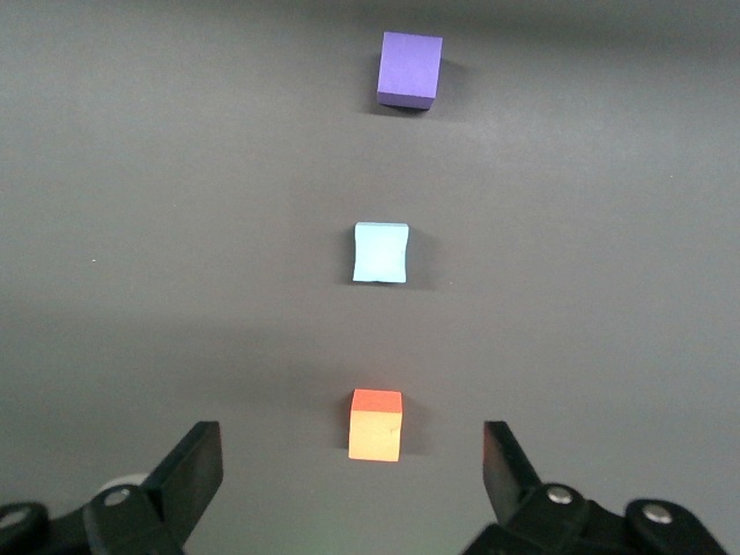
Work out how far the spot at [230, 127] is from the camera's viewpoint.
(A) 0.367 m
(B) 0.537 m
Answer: (B) 0.537 m
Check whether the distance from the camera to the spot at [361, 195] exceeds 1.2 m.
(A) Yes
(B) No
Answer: (B) No
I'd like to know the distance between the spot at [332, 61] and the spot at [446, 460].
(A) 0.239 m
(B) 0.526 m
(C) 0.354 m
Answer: (B) 0.526 m
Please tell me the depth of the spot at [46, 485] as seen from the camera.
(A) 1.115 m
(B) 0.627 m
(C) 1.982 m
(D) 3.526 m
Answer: (B) 0.627 m
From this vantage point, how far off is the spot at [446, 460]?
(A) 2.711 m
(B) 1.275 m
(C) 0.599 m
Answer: (C) 0.599 m
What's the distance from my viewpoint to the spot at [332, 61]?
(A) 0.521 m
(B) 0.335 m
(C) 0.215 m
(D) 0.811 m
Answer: (A) 0.521 m
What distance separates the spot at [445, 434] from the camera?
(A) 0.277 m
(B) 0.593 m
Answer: (B) 0.593 m
